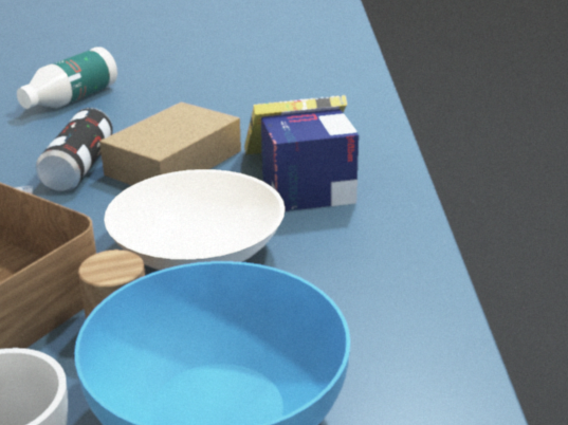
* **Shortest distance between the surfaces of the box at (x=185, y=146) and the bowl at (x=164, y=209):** 36 mm
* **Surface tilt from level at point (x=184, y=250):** 0 degrees
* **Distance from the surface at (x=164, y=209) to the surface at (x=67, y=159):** 139 mm
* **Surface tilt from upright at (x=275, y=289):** 10 degrees
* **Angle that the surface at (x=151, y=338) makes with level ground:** 47 degrees
